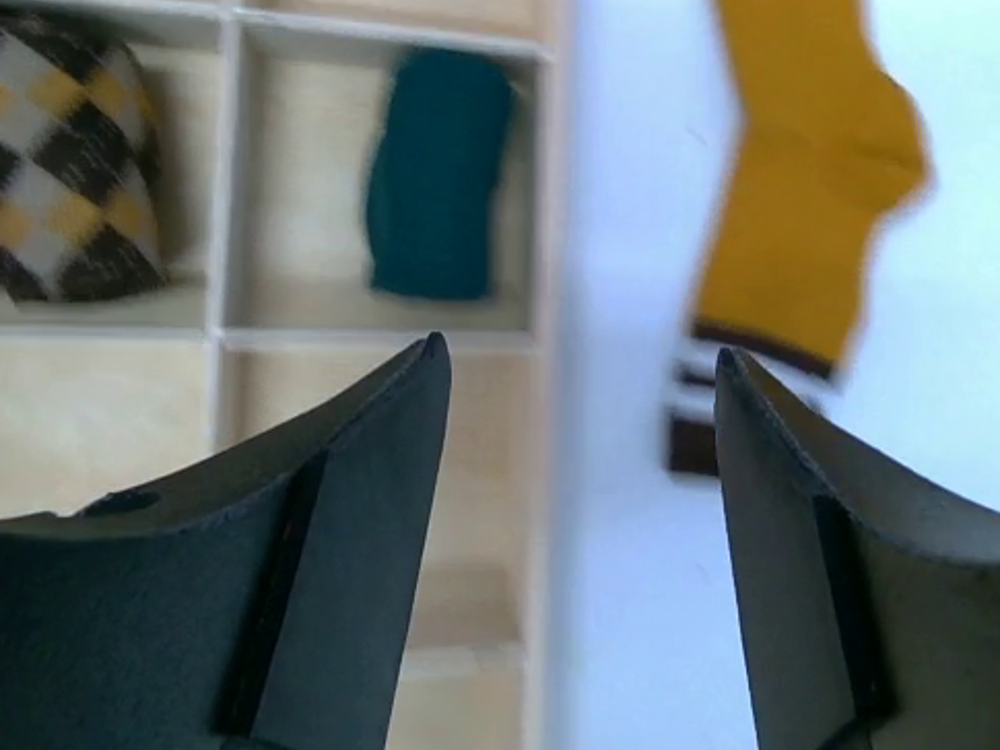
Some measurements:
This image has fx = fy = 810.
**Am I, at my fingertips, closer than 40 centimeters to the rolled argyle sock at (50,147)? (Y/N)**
Y

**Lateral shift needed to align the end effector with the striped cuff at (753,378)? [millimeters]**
From here, 28 millimeters right.

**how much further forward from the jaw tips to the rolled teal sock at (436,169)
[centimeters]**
13.5 centimeters ahead.

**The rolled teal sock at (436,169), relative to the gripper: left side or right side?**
Left, as far as I can tell.

